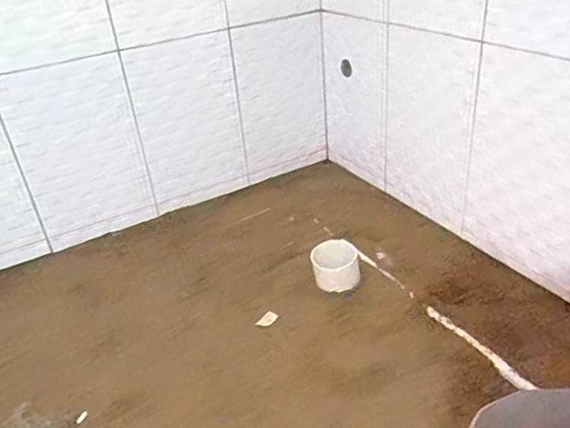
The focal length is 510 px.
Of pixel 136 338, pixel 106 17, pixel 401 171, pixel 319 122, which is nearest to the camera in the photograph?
pixel 136 338

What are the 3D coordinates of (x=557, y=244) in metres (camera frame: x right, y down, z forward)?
(0.465, 0.053, 0.878)

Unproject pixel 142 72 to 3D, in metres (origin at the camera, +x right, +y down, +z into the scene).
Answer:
(-0.320, -0.318, 1.155)

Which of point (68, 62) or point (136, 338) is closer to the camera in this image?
point (136, 338)

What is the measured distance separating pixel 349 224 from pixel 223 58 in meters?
0.50

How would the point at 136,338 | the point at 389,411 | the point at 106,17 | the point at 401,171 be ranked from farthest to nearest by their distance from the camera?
the point at 401,171 > the point at 106,17 > the point at 136,338 > the point at 389,411

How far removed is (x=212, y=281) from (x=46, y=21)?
624 millimetres

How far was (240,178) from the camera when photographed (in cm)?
136.3

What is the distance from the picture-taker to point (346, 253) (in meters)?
1.04

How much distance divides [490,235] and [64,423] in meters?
0.83

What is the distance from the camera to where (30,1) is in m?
1.00

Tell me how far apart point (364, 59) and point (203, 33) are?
38.2 centimetres

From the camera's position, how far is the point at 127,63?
44.47 inches

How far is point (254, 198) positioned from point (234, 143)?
15.4 centimetres

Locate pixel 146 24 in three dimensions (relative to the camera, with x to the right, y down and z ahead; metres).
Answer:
(-0.301, -0.410, 1.115)

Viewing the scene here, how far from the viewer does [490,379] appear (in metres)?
0.79

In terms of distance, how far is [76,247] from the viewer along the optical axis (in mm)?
1206

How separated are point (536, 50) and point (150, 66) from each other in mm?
786

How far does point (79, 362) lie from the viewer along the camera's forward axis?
920 mm

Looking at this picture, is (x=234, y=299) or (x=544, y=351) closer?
(x=544, y=351)

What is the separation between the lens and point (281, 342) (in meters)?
0.91

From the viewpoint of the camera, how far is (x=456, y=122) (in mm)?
1001
